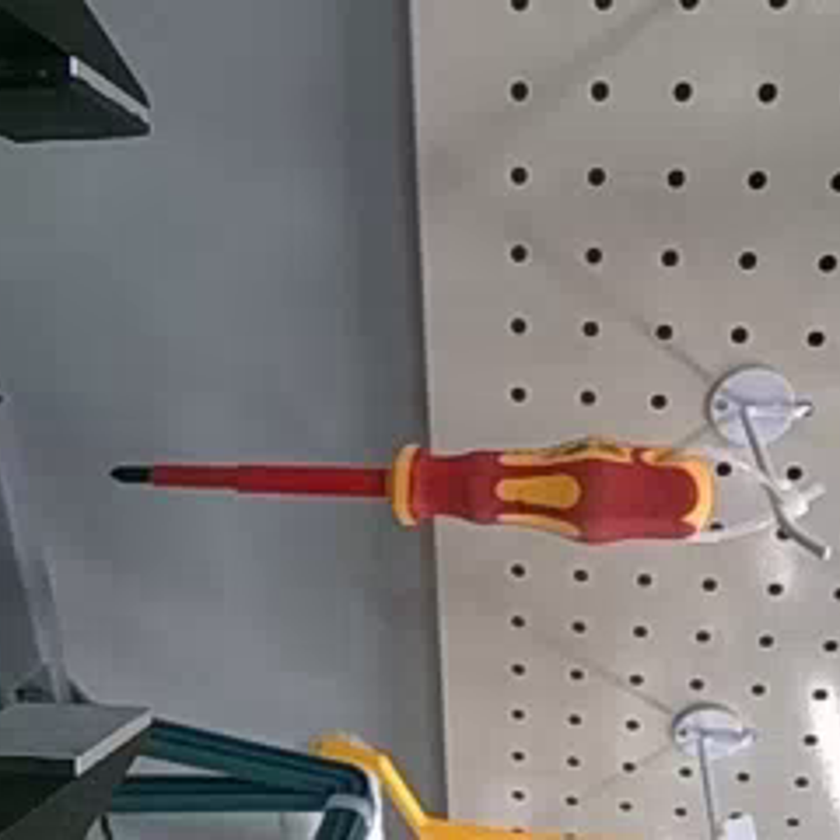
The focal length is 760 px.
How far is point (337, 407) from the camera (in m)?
0.37
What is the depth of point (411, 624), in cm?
41.7
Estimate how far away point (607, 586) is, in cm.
34.7
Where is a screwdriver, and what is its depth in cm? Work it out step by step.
Location: (596, 491)
Edge pixels: (236, 491), (712, 491)
Size in the image = 712 − 236 = 476 px
Real size ≈ 15.5 cm
Distance from the camera = focal length × real size / size in the image = 760 × 15.5 / 476 = 24.7 cm
